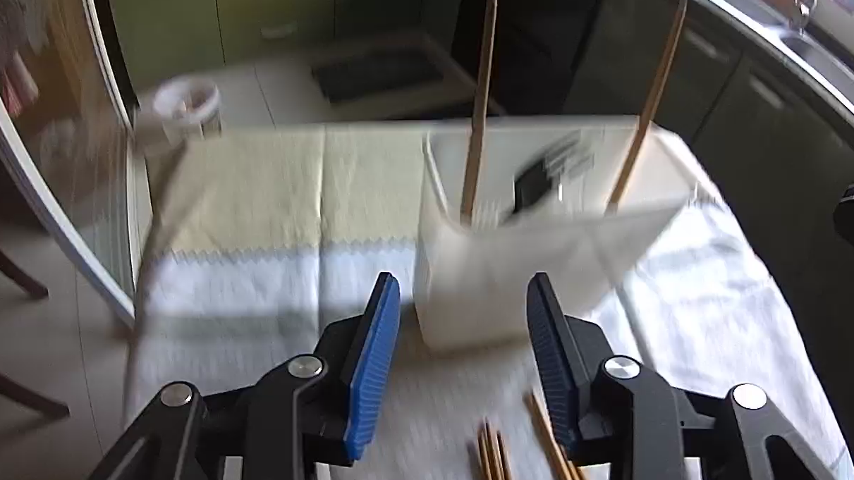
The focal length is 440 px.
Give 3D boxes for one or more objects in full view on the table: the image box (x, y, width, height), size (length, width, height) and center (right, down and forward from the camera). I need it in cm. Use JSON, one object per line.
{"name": "white plastic bin", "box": [414, 118, 302, 232], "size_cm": [15.7, 6.8, 15.8], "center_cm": [6.7, 1.0, 26.7]}

